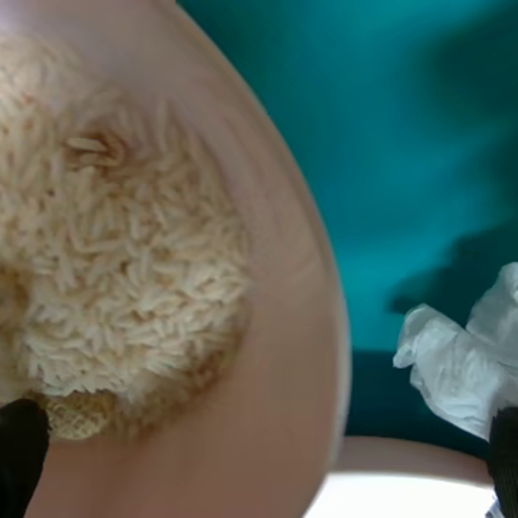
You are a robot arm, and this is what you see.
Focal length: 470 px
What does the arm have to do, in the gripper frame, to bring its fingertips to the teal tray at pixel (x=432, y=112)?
right: 3.3 centimeters, up: 5.8 centimeters and forward: 2.4 centimeters
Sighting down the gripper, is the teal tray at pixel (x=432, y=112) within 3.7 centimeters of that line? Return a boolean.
false
